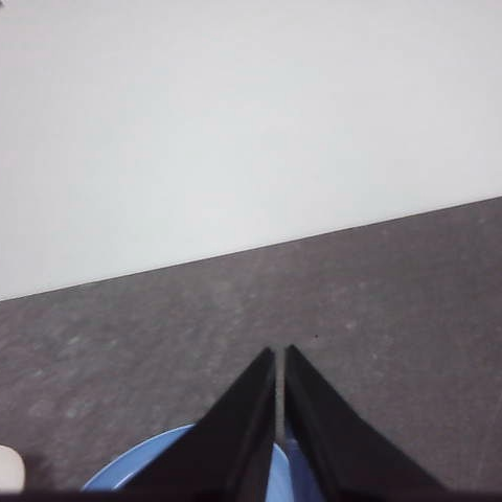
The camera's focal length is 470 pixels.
Operator: wrist cam: the blue plate at 135,459 above or below the jaws' center line, how far
Options: 10 inches down | 10 inches up
Robot: 10 inches down
Operator: Ignoring left-right and up-down, how far ahead of the fingers along the gripper's pointing direction is the blue plate at 135,459?
Options: 12 inches | 8 inches
Robot: 8 inches
